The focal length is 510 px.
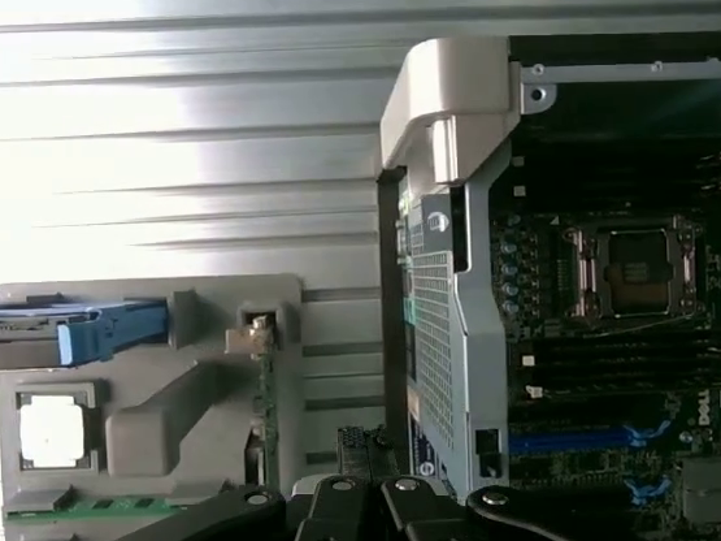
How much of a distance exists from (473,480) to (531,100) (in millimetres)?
157

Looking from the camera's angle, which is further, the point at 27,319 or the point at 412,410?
the point at 412,410

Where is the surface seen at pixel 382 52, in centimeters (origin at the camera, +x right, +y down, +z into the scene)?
(1.6, -15.7, 37.5)

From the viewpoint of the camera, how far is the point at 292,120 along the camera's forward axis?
0.371 m

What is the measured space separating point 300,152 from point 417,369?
17.5cm

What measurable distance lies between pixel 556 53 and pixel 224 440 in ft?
1.027

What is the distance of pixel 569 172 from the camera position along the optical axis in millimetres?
363

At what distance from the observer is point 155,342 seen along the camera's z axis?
12.41 inches

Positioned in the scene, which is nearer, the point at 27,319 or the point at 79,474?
the point at 27,319

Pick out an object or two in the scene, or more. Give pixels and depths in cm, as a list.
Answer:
- gpu (268, 401): 29.5 cm

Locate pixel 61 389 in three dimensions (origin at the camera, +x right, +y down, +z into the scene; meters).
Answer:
(-0.206, 0.082, 0.340)

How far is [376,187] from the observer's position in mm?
375

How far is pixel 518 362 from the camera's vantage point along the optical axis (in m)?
0.358

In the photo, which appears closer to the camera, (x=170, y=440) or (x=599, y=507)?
(x=170, y=440)

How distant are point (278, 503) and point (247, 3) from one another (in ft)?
1.205

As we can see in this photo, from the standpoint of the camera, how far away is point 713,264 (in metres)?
0.372

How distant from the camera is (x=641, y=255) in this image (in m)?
0.366

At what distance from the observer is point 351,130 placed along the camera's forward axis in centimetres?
37.3
